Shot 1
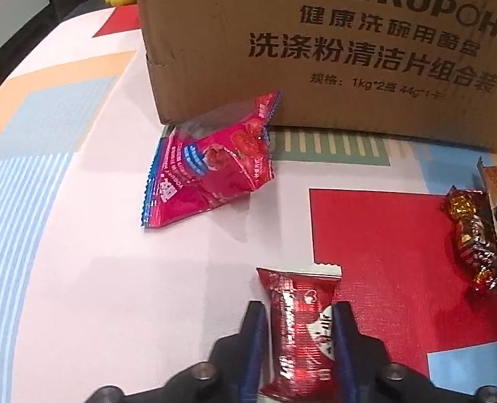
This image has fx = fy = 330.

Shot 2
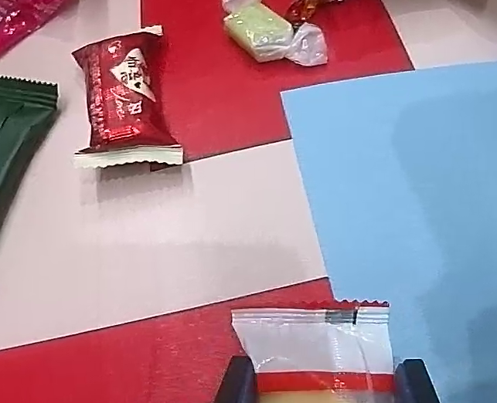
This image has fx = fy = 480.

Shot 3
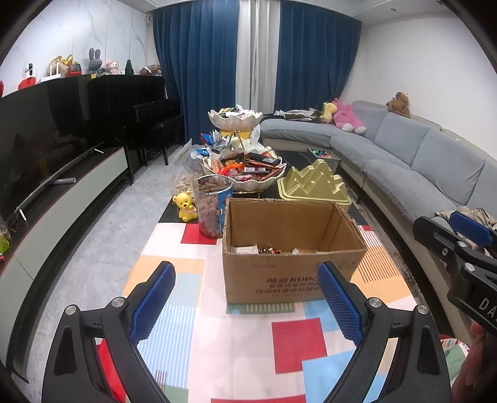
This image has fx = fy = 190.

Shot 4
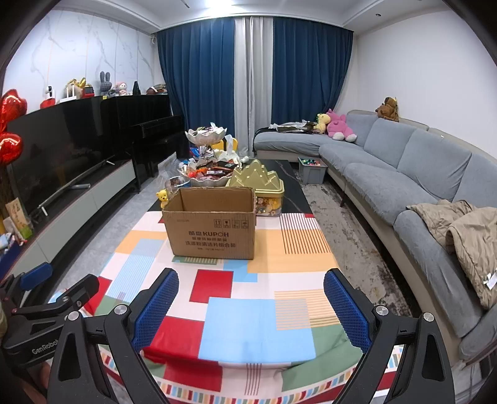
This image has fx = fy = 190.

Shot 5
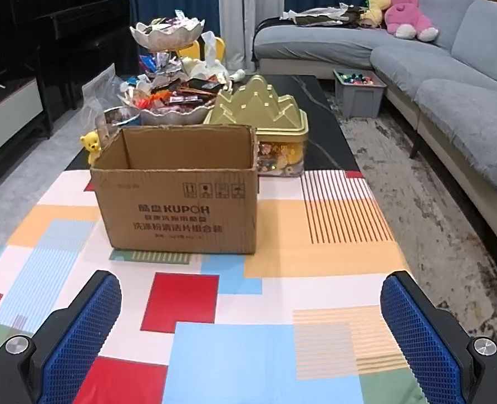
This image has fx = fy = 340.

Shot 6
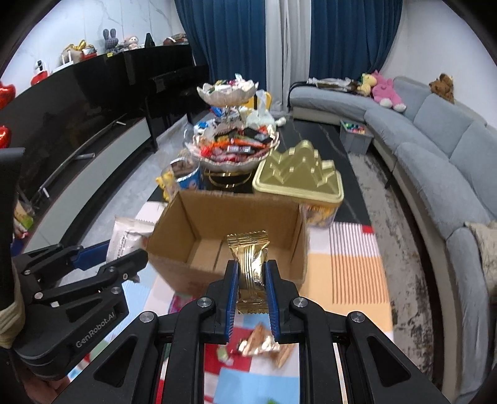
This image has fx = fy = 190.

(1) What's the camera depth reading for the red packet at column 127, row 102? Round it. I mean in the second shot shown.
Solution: Maybe 14 cm.
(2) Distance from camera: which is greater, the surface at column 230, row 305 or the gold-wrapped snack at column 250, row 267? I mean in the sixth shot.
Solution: the gold-wrapped snack at column 250, row 267
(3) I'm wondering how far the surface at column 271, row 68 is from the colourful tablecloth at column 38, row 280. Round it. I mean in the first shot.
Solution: Close to 16 cm.
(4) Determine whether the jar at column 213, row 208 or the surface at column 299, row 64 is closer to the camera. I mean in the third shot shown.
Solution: The jar at column 213, row 208, I think.
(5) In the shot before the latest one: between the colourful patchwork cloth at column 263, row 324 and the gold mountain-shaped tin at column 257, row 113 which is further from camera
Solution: The gold mountain-shaped tin sits farther back.
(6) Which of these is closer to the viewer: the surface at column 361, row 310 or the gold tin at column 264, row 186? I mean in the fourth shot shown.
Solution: The surface at column 361, row 310 sits closer.
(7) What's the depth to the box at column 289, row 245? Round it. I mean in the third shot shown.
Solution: 44 cm.
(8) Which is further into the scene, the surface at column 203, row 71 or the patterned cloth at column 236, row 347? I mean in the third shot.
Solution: I think the surface at column 203, row 71.
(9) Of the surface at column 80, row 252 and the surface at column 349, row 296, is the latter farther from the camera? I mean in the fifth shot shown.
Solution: no
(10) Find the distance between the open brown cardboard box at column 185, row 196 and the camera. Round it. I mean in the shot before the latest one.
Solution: Its depth is about 46 cm.
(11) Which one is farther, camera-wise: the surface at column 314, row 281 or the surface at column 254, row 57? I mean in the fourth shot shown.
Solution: It's the surface at column 254, row 57.
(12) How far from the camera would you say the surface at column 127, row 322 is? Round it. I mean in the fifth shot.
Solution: Depth: 42 cm.
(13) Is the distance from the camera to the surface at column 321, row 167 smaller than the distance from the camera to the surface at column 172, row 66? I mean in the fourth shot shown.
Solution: yes
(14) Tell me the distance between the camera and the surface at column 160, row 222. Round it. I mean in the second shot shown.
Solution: Maybe 15 cm.
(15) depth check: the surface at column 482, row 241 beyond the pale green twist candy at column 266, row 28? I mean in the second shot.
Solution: no
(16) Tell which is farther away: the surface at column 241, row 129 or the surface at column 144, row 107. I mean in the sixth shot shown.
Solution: The surface at column 144, row 107, it's more distant.
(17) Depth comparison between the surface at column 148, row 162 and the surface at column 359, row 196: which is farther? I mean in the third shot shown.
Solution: That would be the surface at column 148, row 162.
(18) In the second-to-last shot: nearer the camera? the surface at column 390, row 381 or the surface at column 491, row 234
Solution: The surface at column 390, row 381 is closer to the camera.
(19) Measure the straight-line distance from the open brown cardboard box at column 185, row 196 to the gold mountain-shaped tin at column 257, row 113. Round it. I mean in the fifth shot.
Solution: 26 cm or so.
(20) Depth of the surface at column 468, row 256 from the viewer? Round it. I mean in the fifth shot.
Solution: Estimated at 99 cm.
